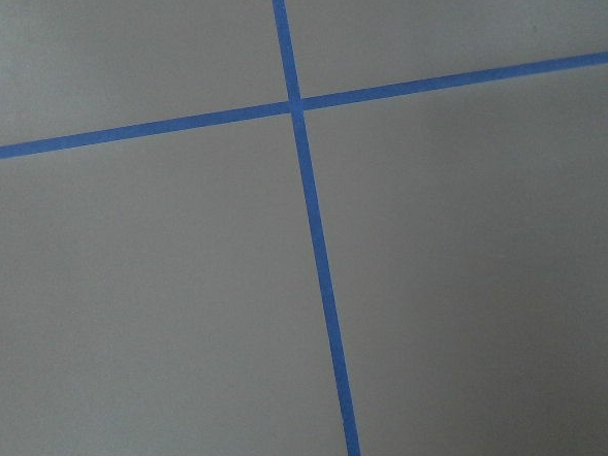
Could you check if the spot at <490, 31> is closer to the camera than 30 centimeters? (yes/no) no
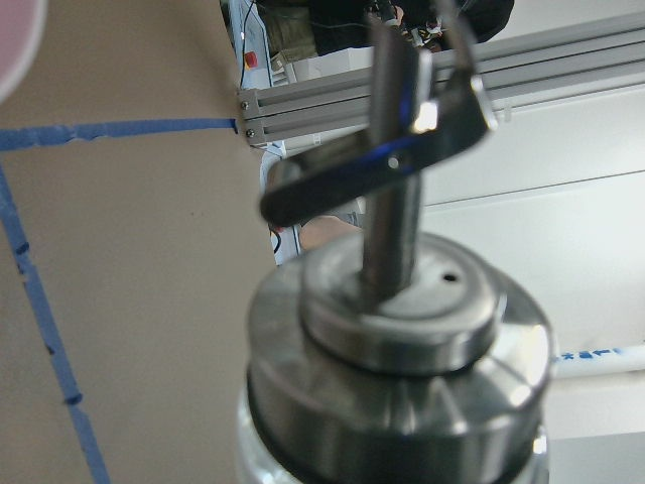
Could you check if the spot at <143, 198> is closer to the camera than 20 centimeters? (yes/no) no
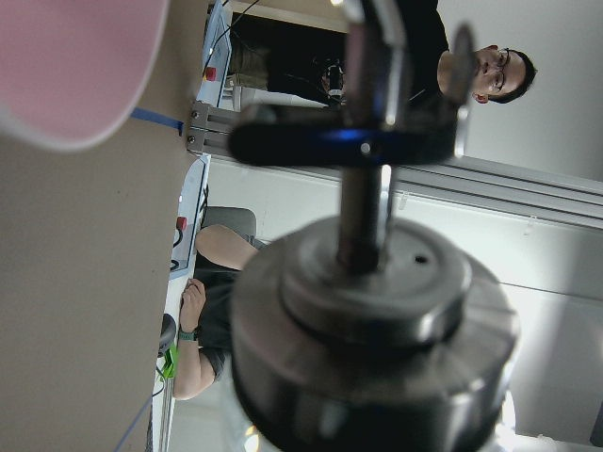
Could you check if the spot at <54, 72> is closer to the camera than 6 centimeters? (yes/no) no
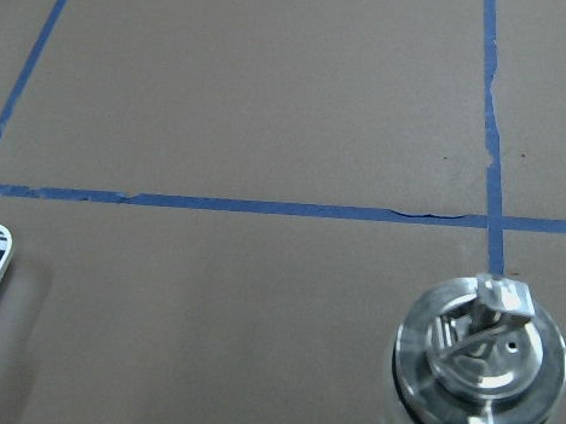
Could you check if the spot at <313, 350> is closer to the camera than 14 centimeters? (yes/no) no
